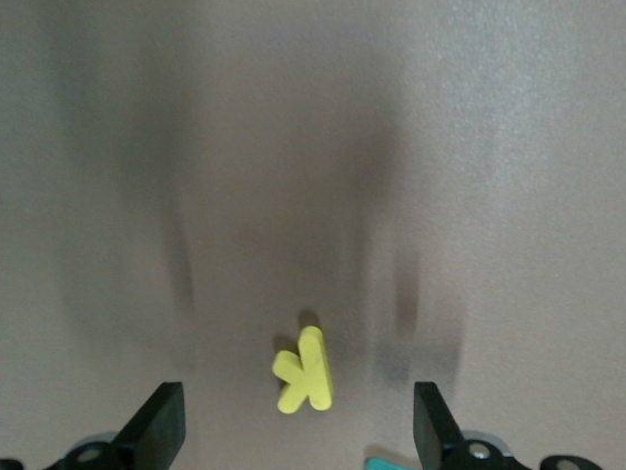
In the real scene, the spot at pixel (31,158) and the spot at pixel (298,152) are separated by 99 mm, point to point.
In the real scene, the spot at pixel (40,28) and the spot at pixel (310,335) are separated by 142 mm, point to point.
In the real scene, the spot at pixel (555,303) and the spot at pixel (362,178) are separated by 85 mm, point to point.
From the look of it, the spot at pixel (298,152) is 149 mm from the camera.
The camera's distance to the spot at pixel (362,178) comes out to 149 mm.
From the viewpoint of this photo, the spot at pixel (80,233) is 167 mm away.
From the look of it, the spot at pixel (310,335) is 162 mm from the camera.
